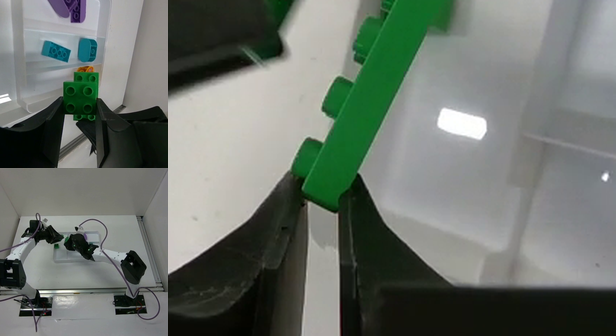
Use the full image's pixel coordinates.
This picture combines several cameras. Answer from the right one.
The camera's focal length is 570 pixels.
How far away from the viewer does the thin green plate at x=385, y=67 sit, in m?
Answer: That's 0.127m.
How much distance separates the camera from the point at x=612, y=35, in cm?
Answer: Somewhere near 26.7cm.
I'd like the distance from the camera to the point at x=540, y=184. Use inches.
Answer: Roughly 11.1in from the viewpoint.
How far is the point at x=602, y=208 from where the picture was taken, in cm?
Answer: The depth is 26.7cm.
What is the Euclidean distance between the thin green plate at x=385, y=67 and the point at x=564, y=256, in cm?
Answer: Around 18.0cm.
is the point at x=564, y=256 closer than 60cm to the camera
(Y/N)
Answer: Y
